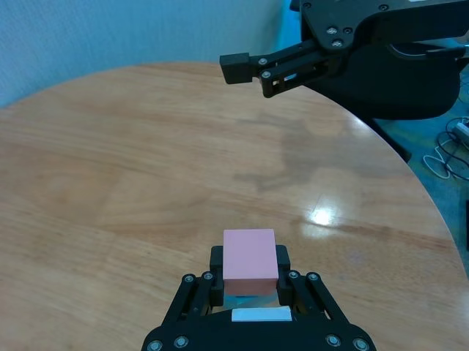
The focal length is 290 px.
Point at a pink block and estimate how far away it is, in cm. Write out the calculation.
Position in the image: (250, 255)
Opposite edges: (249, 230), (251, 295)
Apparent size = √((251 - 249)² + (295 - 230)²) = 65 px
Actual size ≈ 3.7 cm
Depth = focal length · actual size / apparent size = 290 · 3.7 / 65 = 16.5 cm
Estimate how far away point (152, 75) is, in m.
0.44
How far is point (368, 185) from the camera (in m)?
0.31
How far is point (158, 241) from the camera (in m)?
0.27
